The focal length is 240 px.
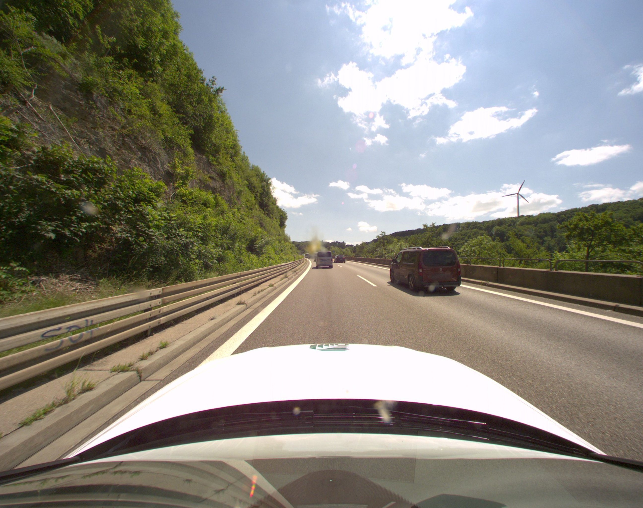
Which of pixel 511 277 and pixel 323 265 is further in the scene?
pixel 323 265

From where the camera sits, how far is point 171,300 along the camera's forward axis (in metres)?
4.57

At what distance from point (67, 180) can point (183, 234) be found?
3.32 metres

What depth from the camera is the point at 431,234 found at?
42.2 meters

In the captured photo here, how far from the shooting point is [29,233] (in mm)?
5814

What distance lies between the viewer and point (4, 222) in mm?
5573

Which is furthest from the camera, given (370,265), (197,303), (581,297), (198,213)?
(370,265)

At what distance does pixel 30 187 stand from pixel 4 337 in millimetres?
5507

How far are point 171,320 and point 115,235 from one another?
527 centimetres

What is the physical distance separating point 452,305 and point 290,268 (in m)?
15.9

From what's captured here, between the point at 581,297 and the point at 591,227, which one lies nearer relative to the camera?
the point at 581,297

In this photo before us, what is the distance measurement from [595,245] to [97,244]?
76.1 ft

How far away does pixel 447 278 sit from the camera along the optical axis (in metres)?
8.71

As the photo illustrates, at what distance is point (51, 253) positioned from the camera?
654 centimetres

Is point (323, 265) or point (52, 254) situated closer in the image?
point (52, 254)

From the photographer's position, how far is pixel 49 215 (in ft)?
20.5

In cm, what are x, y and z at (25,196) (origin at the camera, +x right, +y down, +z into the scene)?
(-785, -145, 628)

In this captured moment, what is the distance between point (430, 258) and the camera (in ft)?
28.8

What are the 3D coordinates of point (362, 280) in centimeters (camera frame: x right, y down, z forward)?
(210, 159, 1377)

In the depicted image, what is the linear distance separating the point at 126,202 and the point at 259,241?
9.42 meters

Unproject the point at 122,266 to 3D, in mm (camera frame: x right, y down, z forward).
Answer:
(-6428, 427, 7583)

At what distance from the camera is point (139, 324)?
3942mm

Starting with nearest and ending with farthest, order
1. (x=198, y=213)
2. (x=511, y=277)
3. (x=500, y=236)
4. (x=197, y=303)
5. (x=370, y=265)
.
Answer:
(x=197, y=303) < (x=511, y=277) < (x=198, y=213) < (x=500, y=236) < (x=370, y=265)
